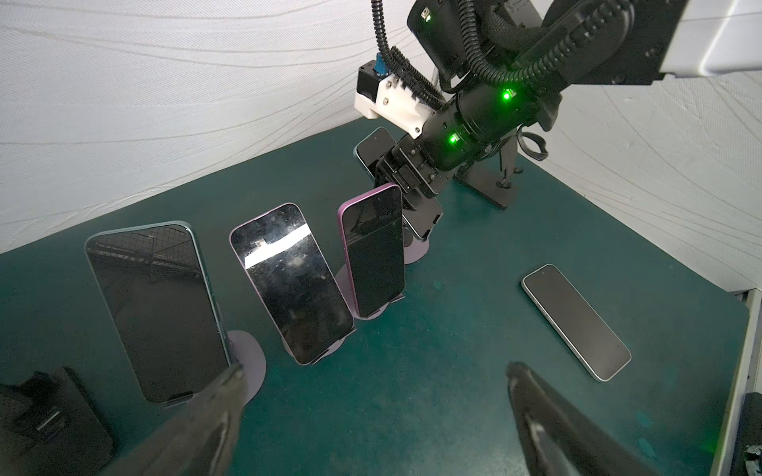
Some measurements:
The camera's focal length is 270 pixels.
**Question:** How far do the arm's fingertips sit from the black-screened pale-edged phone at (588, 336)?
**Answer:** 409 millimetres

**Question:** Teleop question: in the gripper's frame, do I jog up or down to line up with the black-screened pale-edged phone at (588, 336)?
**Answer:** down

